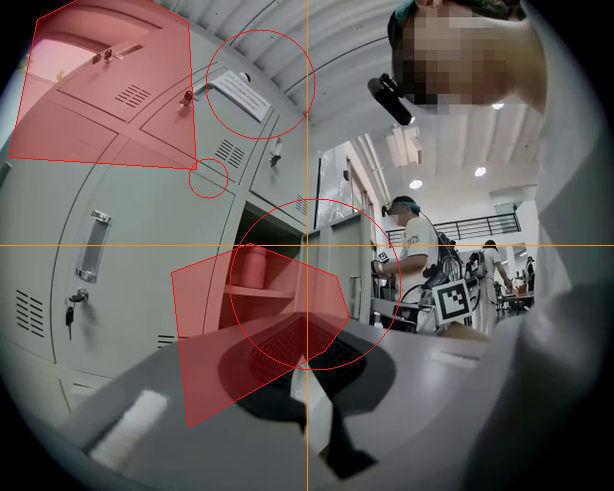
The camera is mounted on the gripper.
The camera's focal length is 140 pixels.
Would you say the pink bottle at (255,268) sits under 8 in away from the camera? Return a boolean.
false

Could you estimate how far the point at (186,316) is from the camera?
8.0 in

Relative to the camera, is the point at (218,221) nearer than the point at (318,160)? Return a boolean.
true

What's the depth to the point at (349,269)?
12.7 in

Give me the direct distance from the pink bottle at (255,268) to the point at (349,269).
11.1 in

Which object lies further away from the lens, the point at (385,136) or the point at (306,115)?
the point at (385,136)

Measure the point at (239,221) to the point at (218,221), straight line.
2.0 in

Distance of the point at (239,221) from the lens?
12.6 in

